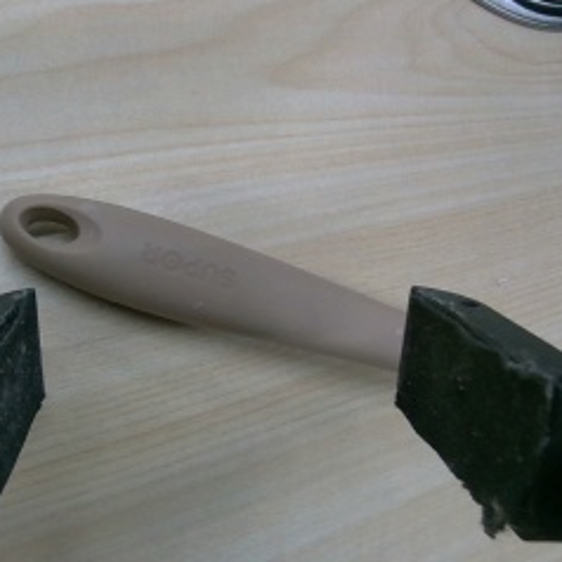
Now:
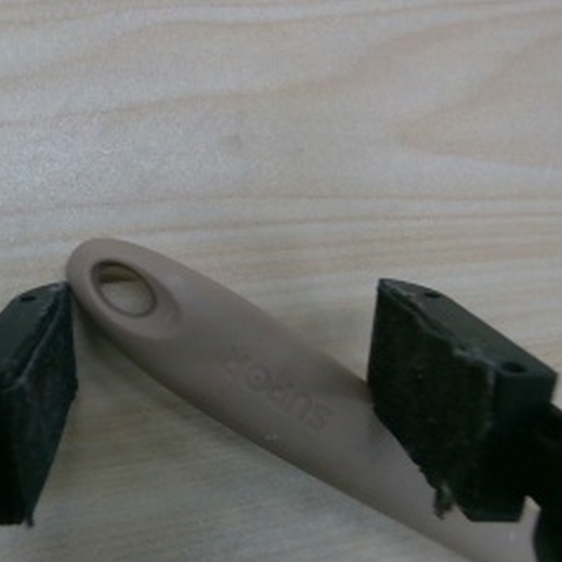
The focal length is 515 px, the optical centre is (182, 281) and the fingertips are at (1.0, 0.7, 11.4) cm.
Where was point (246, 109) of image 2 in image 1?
[149, 65]
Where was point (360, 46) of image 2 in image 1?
[226, 15]
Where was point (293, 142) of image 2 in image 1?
[189, 87]
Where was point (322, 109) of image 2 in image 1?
[206, 62]
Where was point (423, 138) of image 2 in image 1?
[286, 78]
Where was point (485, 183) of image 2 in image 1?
[338, 107]
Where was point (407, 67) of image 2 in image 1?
[264, 28]
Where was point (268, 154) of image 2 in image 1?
[170, 97]
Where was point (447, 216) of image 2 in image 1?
[315, 133]
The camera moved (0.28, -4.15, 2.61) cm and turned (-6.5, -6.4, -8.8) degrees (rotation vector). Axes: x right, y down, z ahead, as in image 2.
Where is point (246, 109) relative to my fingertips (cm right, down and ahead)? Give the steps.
Same point in image 1: (149, 65)
Lens distortion: small
Without the rotation = (149, 65) rotated by (6.5, 6.4, 8.8) degrees = (246, -6)
Parallax in y = -6 - 109 = -115 px
Pixels from centre = -6 - 281 = -287 px
Depth = (focal length * move down - pixels from centre * move ahead) / parallax = (515 * (-4.15) - (-287) * 2.61) / (-115) = (-2137.25 - (-749.07)) / (-115) = -1388.18 / (-115) = 12.1 cm
Right of the camera = (x - centre x) * depth / focal length = (246 - 182) * 12.1 / 515 = 1.5 cm
Down from the camera = (y - centre y) * depth / focal length = (109 - 281) * 12.1 / 515 = -4.0 cm
Offset = (right, down, depth) - fingertips = (1.5, -4.0, 12.1) - (1.0, 0.7, 11.4) = (0.5, -4.7, 0.7) cm
Would the fingertips close on that exact spot? no
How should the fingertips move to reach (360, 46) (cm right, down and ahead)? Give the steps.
Same point in image 1: (226, 15)
Lens distortion: small
Without the rotation = (226, 15) rotated by (6.5, 6.4, 8.8) degrees = (339, -55)
Parallax in y = -55 - 46 = -101 px
Pixels from centre = -55 - 281 = -336 px
Depth = (focal length * move down - pixels from centre * move ahead) / parallax = (515 * (-4.15) - (-336) * 2.61) / (-101) = (-2137.25 - (-876.96)) / (-101) = -1260.29 / (-101) = 12.5 cm
Right of the camera = (x - centre x) * depth / focal length = (360 - 182) * 12.5 / 515 = 4.3 cm
Down from the camera = (y - centre y) * depth / focal length = (46 - 281) * 12.5 / 515 = -5.7 cm
Offset = (right, down, depth) - fingertips = (4.3, -5.7, 12.5) - (1.0, 0.7, 11.4) = (3.3, -6.4, 1.1) cm
Would the fingertips close on that exact spot? no
